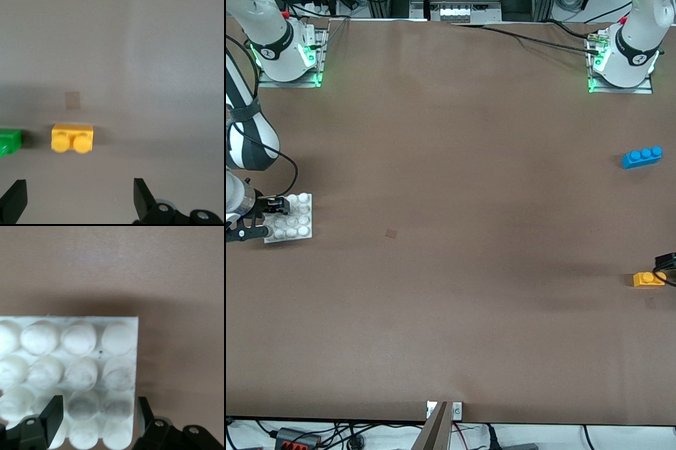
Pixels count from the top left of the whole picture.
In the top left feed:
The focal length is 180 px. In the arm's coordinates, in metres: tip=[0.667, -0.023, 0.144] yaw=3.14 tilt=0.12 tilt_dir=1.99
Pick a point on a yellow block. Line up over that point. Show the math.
Yellow block: at (72, 138)
Where the gripper would land: (81, 144)
Gap right in the picture ≈ -0.014 m
Gap up in the picture ≈ 0.003 m
Picture right, in the arm's axes = (cos(yaw), sin(yaw)) = (cos(3.14), sin(3.14)) = (-1.000, 0.002)
Picture up, in the arm's axes = (-sin(yaw), cos(yaw)) = (-0.002, -1.000)
Move = gap right · picture right + gap up · picture up = -0.014 · (-1.000, 0.002) + 0.003 · (-0.002, -1.000) = (0.014, -0.003) m
New position = tip + move = (0.667, -0.023) + (0.014, -0.003) = (0.681, -0.026) m
Length of the move = √(0.014² + (-0.003)²) = 0.014 m
Lined up before moving (within 0.02 m)? 0.014 < 0.02, so yes
